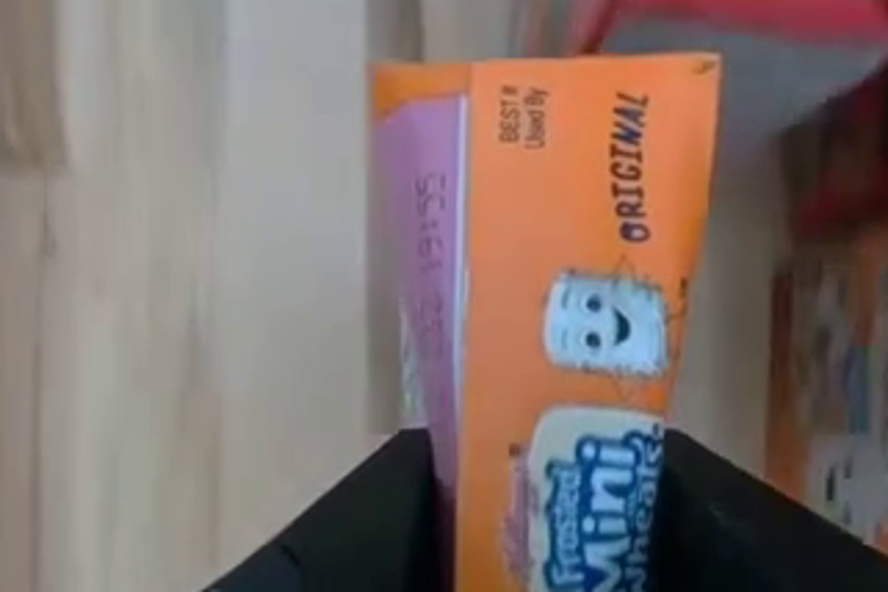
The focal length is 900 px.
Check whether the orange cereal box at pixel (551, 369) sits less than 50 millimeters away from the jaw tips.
yes
